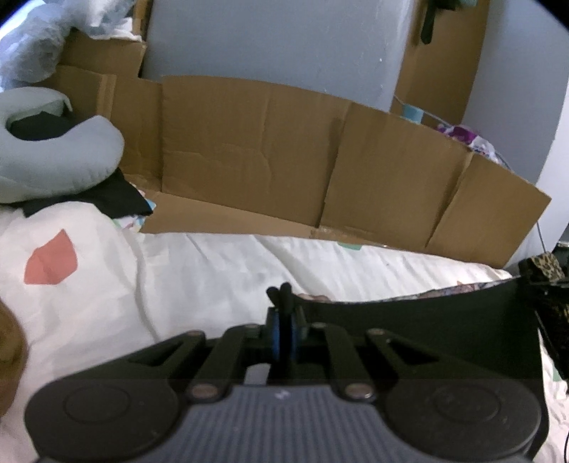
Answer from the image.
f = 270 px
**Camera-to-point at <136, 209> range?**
32.9 centimetres

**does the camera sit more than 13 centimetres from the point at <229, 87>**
Yes

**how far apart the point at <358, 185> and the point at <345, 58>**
19.7 centimetres

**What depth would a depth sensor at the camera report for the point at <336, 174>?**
36.1 centimetres

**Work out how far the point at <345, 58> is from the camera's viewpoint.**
30.1 centimetres

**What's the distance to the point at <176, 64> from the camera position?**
31.3 centimetres

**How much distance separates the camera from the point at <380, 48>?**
28.1 centimetres

